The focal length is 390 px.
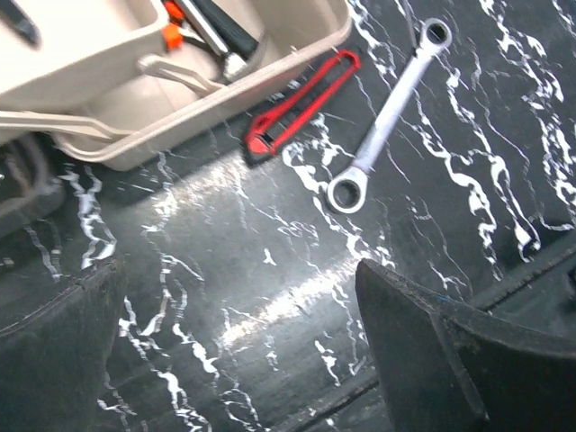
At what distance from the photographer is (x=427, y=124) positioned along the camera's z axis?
41.3cm

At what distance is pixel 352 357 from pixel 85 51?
320 mm

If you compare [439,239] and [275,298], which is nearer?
[275,298]

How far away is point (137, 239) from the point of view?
1.060 ft

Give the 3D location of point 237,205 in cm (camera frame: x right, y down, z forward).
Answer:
(-4.7, -0.9, 35.0)

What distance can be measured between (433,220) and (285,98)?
0.19 metres

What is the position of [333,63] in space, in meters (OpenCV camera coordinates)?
(0.042, -0.144, 0.374)

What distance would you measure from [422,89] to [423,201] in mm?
116

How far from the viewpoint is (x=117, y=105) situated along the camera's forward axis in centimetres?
32.5

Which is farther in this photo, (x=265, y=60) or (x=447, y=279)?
(x=447, y=279)

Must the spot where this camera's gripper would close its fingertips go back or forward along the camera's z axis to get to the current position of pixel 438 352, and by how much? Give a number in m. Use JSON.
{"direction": "back", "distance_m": 0.058}

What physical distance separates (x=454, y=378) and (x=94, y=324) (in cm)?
9.7

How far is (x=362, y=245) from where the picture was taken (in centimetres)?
37.8

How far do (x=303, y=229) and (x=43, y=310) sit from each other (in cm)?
28.9

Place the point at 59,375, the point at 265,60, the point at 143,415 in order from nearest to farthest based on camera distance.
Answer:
the point at 59,375 < the point at 143,415 < the point at 265,60

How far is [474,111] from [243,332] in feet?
1.08

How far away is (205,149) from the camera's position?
0.35 meters

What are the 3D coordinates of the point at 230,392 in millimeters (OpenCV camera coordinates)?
(-50, 153, 330)

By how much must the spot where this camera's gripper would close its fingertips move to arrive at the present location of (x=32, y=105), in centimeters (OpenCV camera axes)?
(-10.8, -7.4, 3.2)

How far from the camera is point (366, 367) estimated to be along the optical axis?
0.37 meters

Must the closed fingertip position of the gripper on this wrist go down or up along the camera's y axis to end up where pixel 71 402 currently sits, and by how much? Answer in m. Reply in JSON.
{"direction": "down", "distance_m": 0.031}

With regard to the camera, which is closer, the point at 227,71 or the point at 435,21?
the point at 227,71

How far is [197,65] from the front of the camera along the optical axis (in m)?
0.35

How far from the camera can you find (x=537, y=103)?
45.2cm

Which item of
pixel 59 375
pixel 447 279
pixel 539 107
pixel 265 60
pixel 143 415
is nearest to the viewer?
pixel 59 375

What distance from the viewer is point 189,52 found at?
0.35 metres

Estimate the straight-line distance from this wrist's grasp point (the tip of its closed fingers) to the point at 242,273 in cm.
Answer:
20.0
